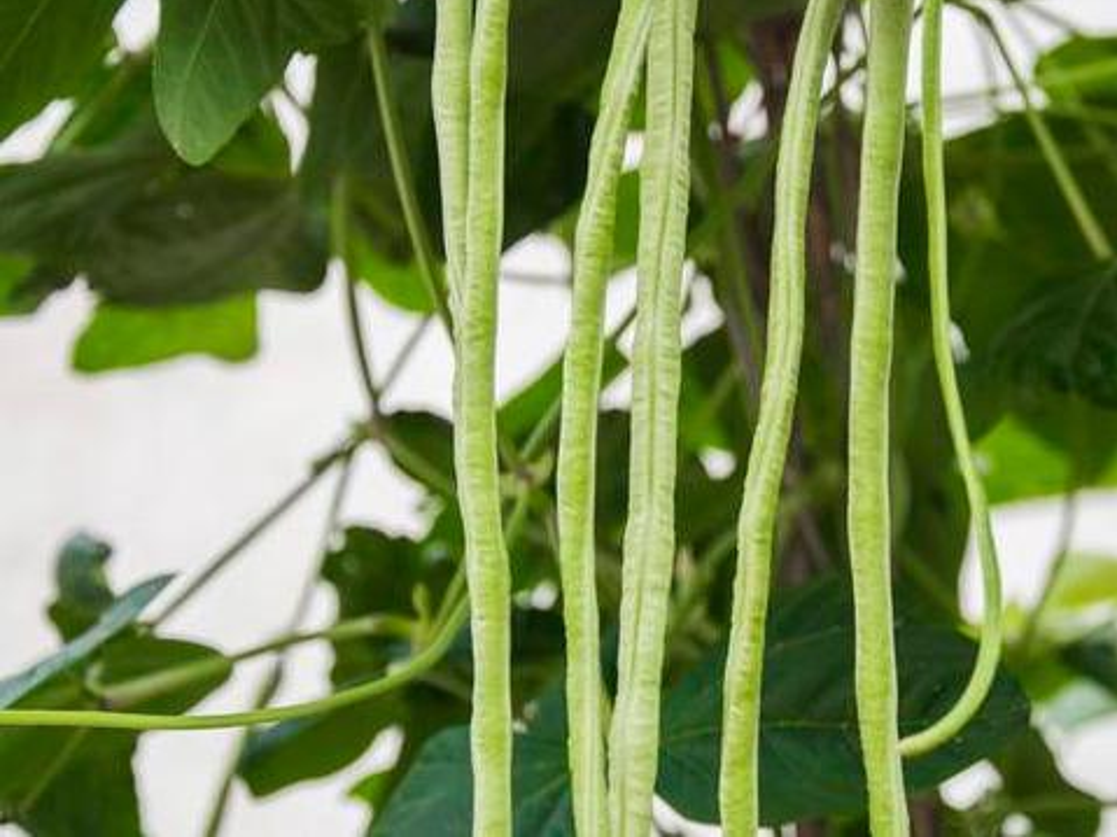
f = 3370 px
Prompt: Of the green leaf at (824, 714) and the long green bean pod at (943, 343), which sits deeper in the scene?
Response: green leaf

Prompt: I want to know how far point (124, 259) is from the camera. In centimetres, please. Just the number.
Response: 153.9

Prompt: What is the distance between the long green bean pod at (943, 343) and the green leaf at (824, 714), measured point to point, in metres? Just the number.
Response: 0.320

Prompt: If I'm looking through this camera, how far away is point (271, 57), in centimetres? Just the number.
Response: 111.6

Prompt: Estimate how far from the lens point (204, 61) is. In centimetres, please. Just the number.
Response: 109.4

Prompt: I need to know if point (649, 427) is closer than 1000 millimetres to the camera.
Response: Yes

